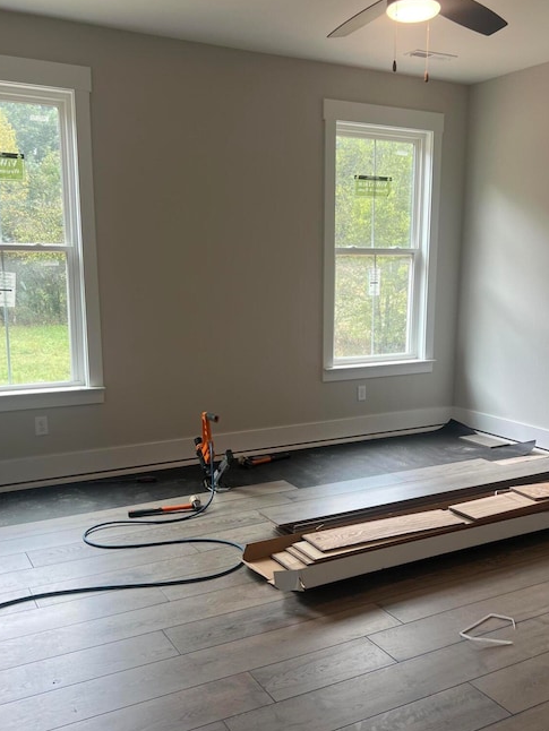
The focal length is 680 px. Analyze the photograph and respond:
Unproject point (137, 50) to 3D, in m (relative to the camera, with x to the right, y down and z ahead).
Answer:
(-0.87, -2.01, 4.46)

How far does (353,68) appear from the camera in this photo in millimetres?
5199

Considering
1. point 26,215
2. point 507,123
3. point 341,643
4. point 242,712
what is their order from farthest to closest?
point 507,123 → point 26,215 → point 341,643 → point 242,712

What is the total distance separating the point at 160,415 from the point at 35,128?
200cm

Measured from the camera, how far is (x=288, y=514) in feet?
12.5

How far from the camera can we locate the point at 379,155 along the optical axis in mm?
5470

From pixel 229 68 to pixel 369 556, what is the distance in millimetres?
3463

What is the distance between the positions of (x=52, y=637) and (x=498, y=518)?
2.13m

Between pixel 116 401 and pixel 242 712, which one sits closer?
pixel 242 712

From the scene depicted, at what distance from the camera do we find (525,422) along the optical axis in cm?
534

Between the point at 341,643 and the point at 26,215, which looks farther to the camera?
the point at 26,215

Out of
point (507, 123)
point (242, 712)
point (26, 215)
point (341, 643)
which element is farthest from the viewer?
point (507, 123)

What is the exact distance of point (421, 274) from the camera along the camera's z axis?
5.74m

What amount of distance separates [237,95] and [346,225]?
1.28 metres

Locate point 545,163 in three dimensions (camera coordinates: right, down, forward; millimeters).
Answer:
(2007, -1497, 5034)

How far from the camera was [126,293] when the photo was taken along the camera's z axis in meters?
4.58

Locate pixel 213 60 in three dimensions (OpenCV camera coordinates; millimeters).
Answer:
(-411, -2060, 4689)

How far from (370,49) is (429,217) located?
4.83 feet

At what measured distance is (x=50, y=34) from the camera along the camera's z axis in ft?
13.9

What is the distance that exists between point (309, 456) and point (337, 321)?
44.4 inches

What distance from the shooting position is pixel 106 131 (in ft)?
14.5

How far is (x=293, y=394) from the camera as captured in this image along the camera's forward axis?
17.3 ft

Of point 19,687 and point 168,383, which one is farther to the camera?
point 168,383
